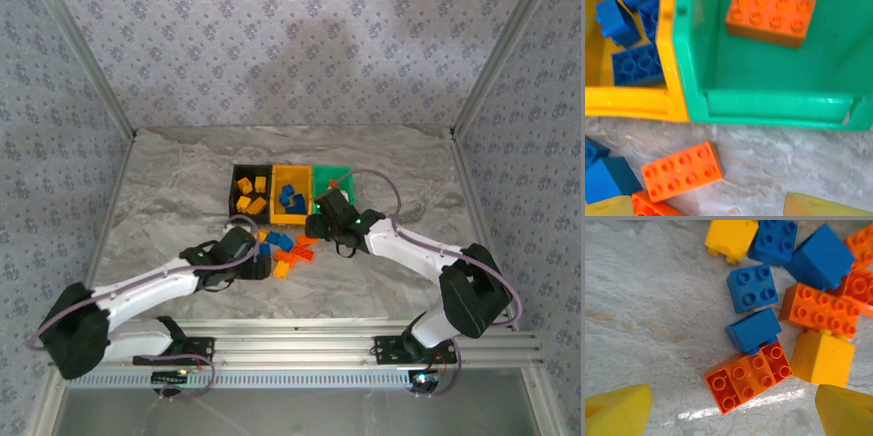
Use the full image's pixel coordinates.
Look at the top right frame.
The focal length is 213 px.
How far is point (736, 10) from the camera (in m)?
0.17
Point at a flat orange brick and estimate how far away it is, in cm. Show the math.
Location: (682, 171)
Opposite edges: (675, 153), (689, 190)
Size in pixels = √((689 − 675)² + (190 − 153)²) = 40 px
True size ≈ 3.2 cm
Distance from the camera = focal length × true size ÷ size in pixels = 213 × 3.2 ÷ 40 = 17.0 cm
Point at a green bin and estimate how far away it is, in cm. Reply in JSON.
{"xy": [776, 105], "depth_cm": 13.8}
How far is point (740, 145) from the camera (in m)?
0.18
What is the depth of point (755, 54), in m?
0.18
